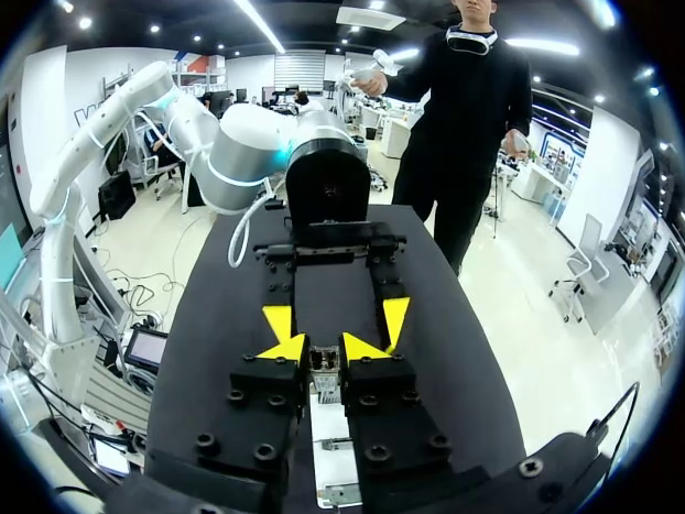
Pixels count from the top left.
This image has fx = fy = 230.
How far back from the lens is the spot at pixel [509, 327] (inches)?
That's 53.5 inches.

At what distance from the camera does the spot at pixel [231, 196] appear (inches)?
Looks like 11.9 inches.

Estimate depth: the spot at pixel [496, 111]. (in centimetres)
Close to 56.3 centimetres.

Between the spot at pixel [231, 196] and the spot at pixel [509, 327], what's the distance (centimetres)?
187.1 centimetres

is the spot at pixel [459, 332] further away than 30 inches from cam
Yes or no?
no

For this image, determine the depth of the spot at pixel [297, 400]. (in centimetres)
Around 6.9 centimetres.

